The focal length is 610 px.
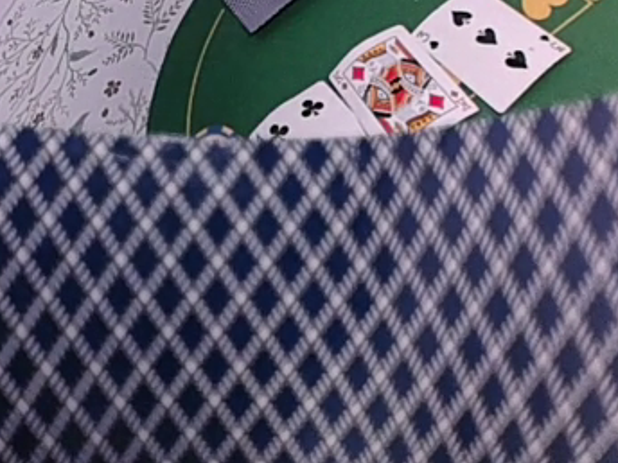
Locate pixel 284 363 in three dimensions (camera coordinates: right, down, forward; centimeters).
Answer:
(-0.2, 1.1, 5.0)

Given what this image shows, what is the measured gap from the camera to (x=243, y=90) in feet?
1.338

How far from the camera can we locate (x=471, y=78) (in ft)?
1.128

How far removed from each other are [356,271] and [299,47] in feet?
1.231

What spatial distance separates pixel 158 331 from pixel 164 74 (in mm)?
426

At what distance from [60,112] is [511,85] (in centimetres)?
35.8

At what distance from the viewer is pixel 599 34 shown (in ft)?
1.064

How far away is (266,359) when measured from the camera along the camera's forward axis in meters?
0.050

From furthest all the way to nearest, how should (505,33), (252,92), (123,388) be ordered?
(252,92) → (505,33) → (123,388)

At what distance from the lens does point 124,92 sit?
0.455m

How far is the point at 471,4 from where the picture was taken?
1.188ft

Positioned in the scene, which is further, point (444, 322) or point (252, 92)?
point (252, 92)

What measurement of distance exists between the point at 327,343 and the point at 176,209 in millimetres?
17

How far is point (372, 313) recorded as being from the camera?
0.051 meters

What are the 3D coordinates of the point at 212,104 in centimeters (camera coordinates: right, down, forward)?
(-6.6, -8.7, 41.3)

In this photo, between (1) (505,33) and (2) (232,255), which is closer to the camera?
(2) (232,255)

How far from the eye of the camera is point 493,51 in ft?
1.127

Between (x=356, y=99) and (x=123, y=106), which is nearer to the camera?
(x=356, y=99)

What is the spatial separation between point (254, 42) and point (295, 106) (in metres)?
0.075

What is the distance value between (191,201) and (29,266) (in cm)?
1.5

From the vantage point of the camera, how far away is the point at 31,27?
0.551 m

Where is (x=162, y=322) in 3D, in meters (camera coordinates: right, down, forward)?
(-0.012, 0.008, 0.049)

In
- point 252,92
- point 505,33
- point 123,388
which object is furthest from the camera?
point 252,92
